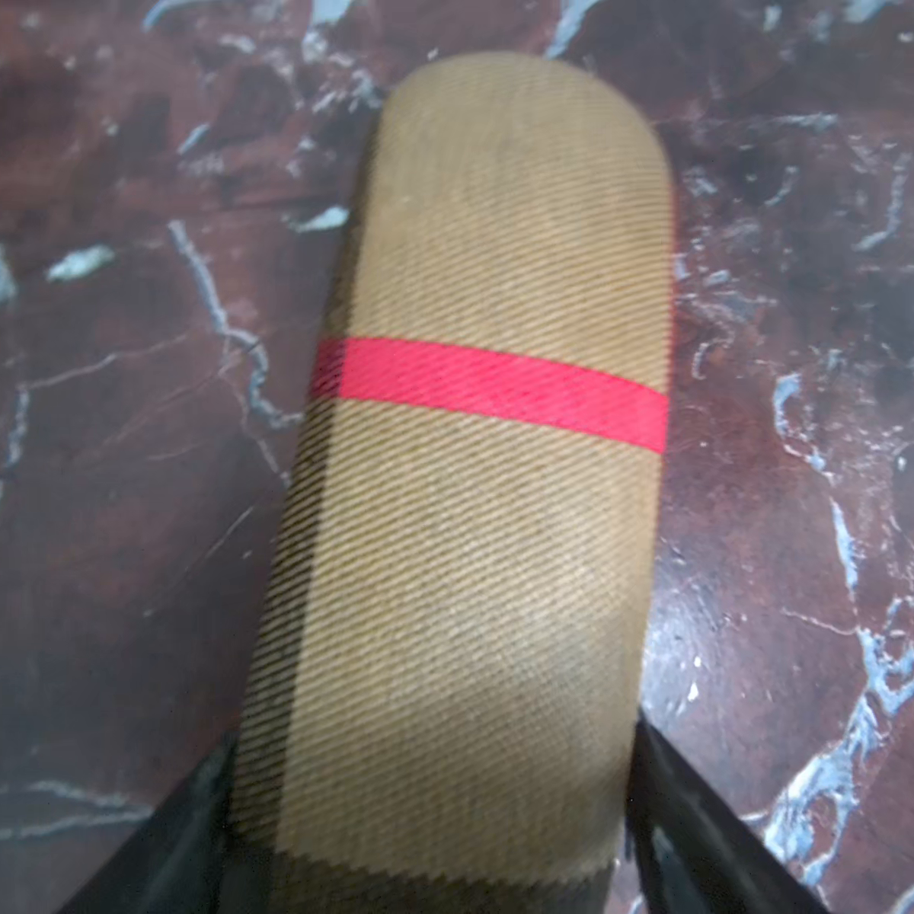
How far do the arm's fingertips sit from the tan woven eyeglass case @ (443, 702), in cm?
About 3.3 cm straight-line.
